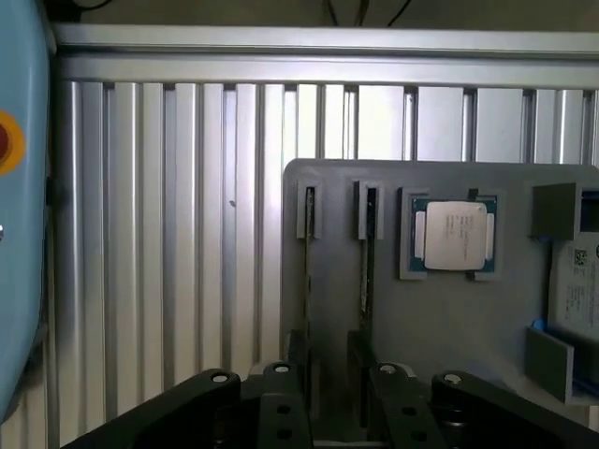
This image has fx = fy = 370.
> Estimate the distance that separates the processor near (x=456, y=233) and the ram near (x=367, y=271).
A) 2.3 in
B) 3.4 in
A) 2.3 in
> Compute the depth of the gray holder near (x=440, y=345) in camera coordinates.
A) 15.7 in
B) 9.5 in
B) 9.5 in
> What distance is pixel (x=300, y=228) from the camera at?
A) 8.6 in
B) 5.8 in
C) 12.8 in
D) 19.0 in
A) 8.6 in
> Does pixel (x=255, y=209) lie beyond 20 in of the camera?
A) Yes
B) No
B) No
> If I'm looking through this camera, how far away is the slatted desk near (x=168, y=233)?
A) 25.5 in
B) 6.1 in
C) 15.8 in
D) 9.8 in
D) 9.8 in
